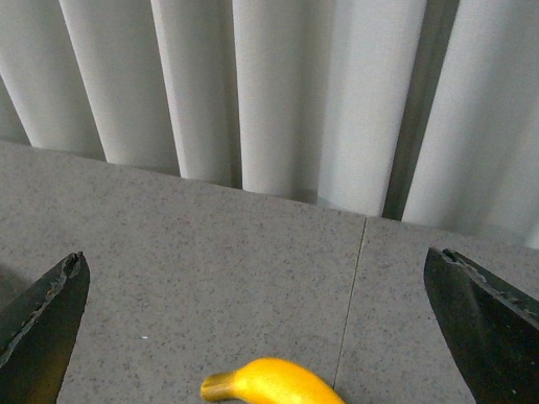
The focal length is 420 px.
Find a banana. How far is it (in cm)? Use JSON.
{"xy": [273, 384], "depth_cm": 27.7}
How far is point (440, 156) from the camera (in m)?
0.37
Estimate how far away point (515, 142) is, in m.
0.37
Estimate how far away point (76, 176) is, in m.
0.53
